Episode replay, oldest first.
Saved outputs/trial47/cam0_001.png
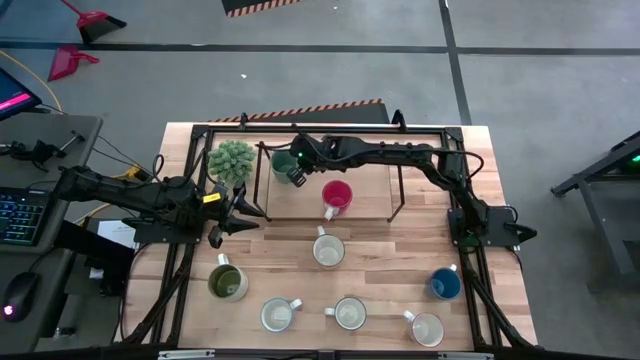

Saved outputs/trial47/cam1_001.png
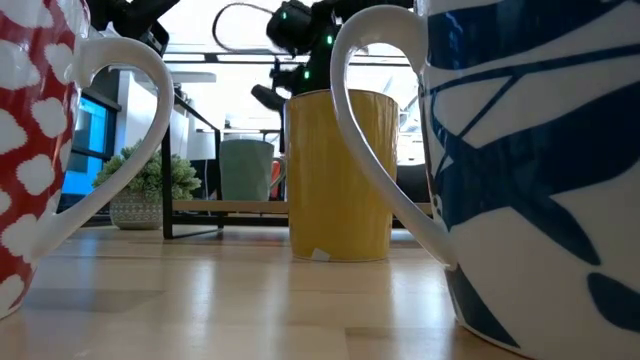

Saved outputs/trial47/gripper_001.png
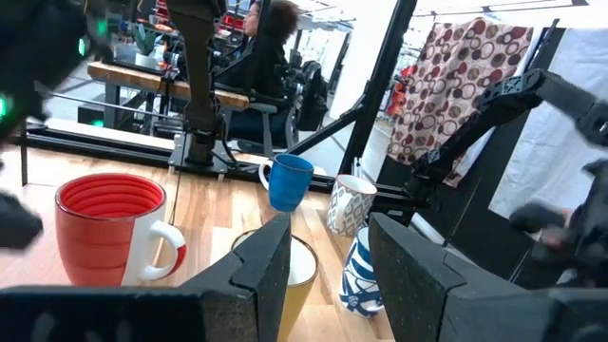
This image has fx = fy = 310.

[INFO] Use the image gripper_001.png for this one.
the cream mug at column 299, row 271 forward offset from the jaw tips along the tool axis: 6 inches
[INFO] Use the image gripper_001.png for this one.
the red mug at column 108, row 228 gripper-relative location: left 7 inches, down 3 inches, forward 5 inches
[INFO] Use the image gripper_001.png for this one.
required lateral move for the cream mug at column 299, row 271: left
